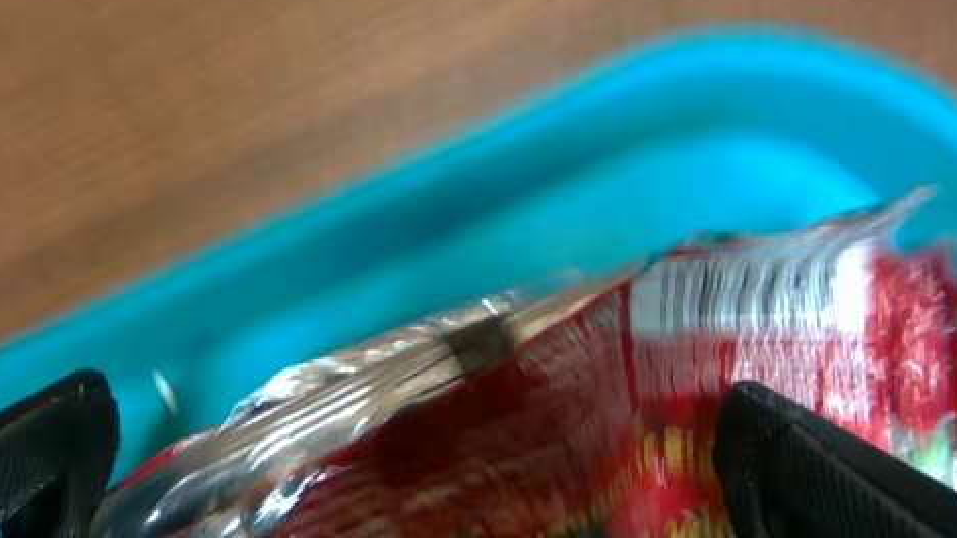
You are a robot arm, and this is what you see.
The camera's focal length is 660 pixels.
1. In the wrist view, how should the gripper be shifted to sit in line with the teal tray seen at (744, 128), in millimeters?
63 mm right, 25 mm up
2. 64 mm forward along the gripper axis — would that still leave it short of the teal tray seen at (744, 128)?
no
